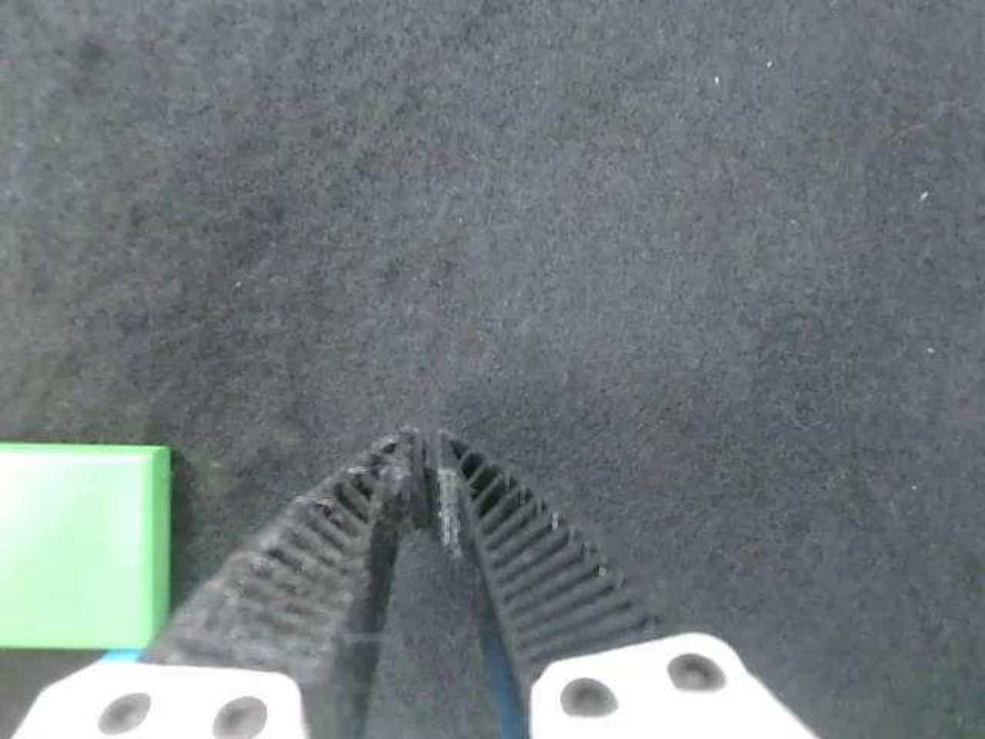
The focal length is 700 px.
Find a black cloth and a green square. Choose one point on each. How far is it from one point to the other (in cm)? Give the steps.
Black cloth: pixel (651, 247), depth ≈ 13.6 cm
Green square: pixel (83, 508), depth ≈ 12.0 cm
Difference in the image plane ≈ 11.2 cm
Depth difference = 13.6 − 12.0 = 1.6 cm
Distance = √(difference in the image plane² + depth difference²) = √(11.2² + 1.6²) = 11.3 cm
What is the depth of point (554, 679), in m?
0.07
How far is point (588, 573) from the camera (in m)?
0.09
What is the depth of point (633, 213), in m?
0.14
